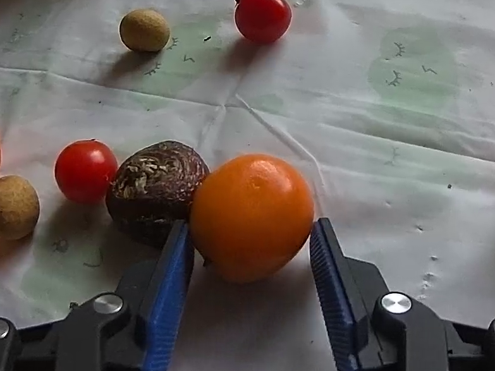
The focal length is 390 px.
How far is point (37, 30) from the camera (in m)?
0.250
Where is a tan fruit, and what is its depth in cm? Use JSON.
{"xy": [11, 208], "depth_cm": 13.1}
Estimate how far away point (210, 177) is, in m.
0.119
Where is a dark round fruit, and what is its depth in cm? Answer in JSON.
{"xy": [152, 191], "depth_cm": 12.9}
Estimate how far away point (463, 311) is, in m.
0.105
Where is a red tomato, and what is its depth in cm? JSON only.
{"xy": [85, 165], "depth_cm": 14.0}
